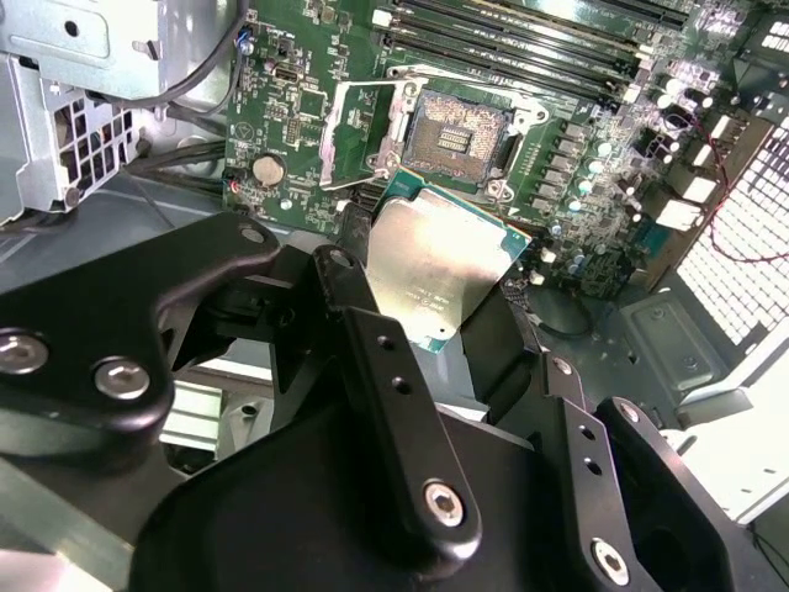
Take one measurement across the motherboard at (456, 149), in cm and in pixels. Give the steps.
True size ~ 30.2 cm
Edges: (227, 149), (703, 149)
Size in pixels = 703 - 227 = 476 px
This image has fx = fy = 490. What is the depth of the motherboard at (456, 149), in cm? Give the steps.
Distance = focal length * true size / size in pixels = 490 * 30.2 / 476 = 31.1 cm
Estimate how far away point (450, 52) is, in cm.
28.1
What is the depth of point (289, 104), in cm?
30.3
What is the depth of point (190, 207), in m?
0.340
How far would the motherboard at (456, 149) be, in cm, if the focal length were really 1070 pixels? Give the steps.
Distance = focal length * true size / size in pixels = 1070 * 30.2 / 476 = 67.9 cm
